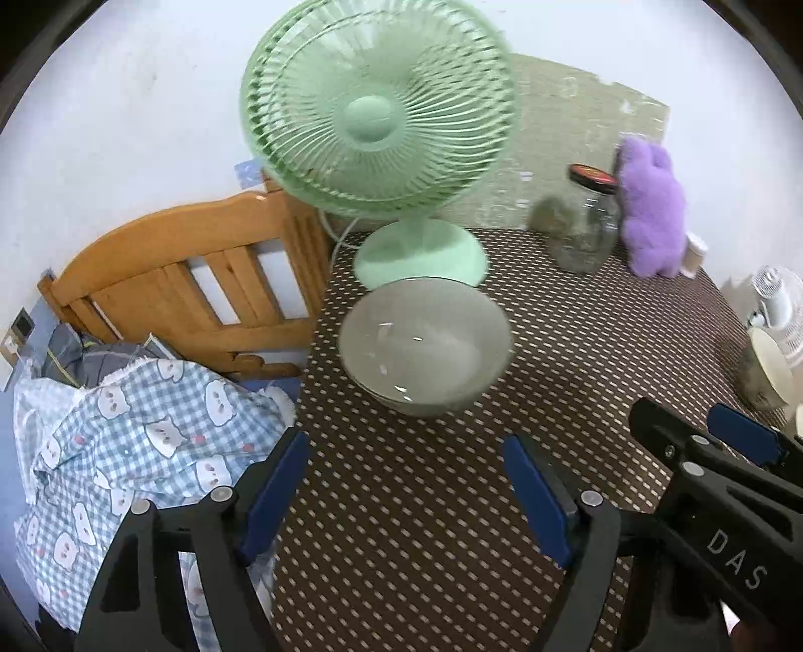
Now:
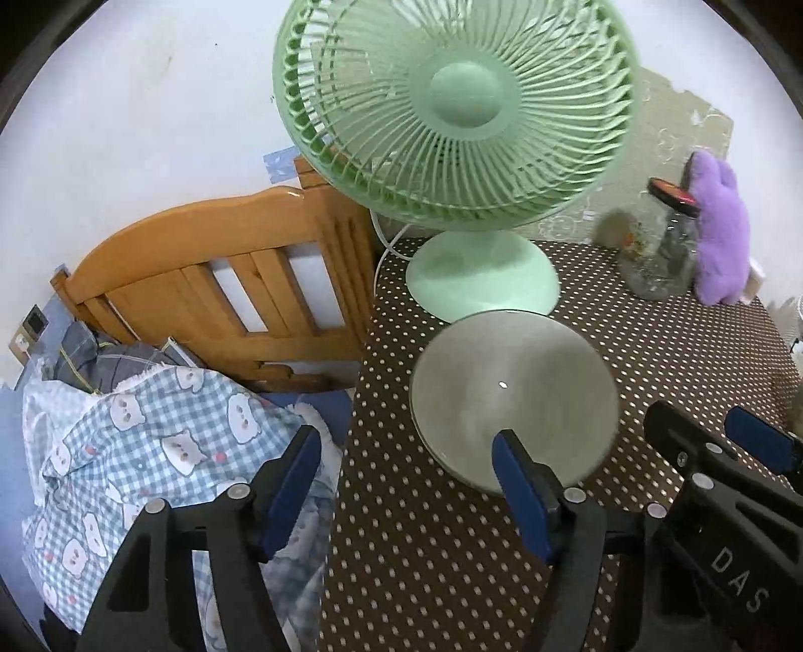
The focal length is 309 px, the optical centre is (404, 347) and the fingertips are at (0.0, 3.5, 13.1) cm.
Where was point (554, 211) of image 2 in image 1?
[457, 197]
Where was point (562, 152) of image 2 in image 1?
[453, 151]
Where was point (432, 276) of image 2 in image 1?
[376, 263]
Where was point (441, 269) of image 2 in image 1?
[384, 256]
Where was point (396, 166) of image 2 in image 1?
[327, 173]
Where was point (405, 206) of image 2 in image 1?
[339, 203]
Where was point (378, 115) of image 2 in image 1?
[313, 137]
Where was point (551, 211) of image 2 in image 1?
[455, 198]
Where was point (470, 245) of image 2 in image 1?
[405, 234]
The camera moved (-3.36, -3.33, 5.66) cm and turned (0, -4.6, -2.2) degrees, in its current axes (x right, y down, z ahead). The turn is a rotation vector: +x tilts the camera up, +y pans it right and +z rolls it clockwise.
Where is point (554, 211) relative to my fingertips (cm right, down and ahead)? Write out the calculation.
In image 1: (457, 197)
Lens distortion: too large to triangulate
Depth ~ 18.2 cm
Right of the camera ~ 10.5 cm
Down from the camera ~ -9.6 cm
Offset = (right, down, depth) - fingertips = (10.5, -9.6, 18.2) - (0.0, 3.5, 13.1) = (10.5, -13.1, 5.1) cm
Between the fingers? no
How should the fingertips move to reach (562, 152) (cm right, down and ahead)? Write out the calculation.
In image 1: (453, 151)
Lens distortion: too large to triangulate
Depth ~ 13.5 cm
Right of the camera ~ 9.1 cm
Down from the camera ~ -11.3 cm
Offset = (right, down, depth) - fingertips = (9.1, -11.3, 13.5) - (0.0, 3.5, 13.1) = (9.1, -14.8, 0.4) cm
Between the fingers? no
